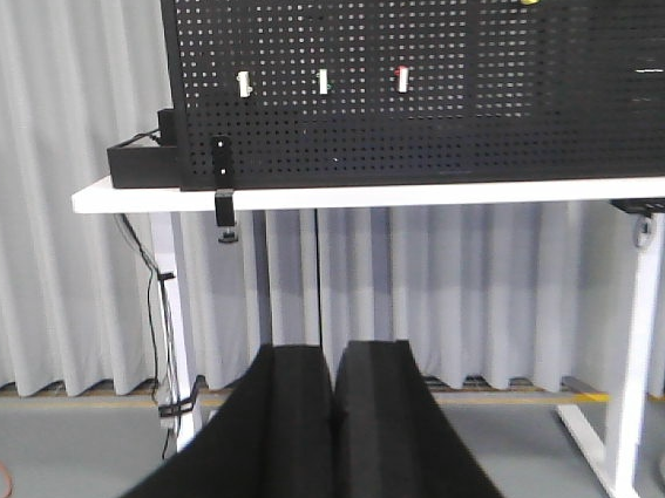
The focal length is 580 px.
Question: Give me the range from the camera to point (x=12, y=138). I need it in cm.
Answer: About 168.8 cm.

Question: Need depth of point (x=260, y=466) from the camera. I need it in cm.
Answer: Close to 8.2 cm.

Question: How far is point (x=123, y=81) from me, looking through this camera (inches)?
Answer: 64.1 in from the camera.

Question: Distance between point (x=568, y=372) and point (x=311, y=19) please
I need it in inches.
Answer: Just about 58.5 in.

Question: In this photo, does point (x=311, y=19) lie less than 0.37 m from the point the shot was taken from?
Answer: no

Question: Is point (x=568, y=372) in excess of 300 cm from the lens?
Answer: no

